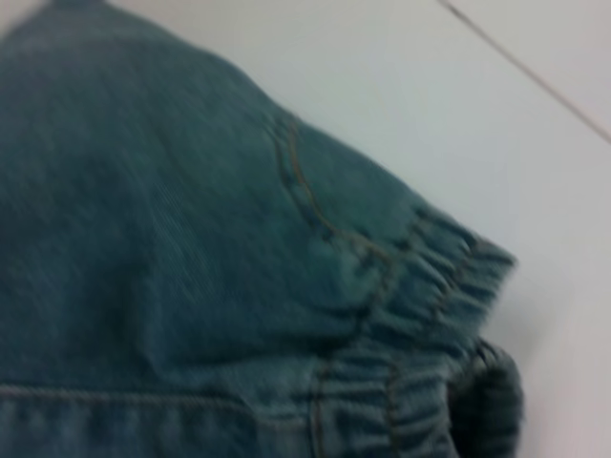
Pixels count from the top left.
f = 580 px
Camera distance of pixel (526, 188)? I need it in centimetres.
approximately 31.9 centimetres
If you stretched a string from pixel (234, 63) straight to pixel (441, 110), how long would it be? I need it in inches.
approximately 4.7 inches
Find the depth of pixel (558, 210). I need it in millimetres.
approximately 317 millimetres
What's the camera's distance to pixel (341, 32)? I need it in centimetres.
approximately 33.8 centimetres
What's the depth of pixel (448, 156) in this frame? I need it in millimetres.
approximately 317 millimetres
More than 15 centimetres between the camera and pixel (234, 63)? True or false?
true
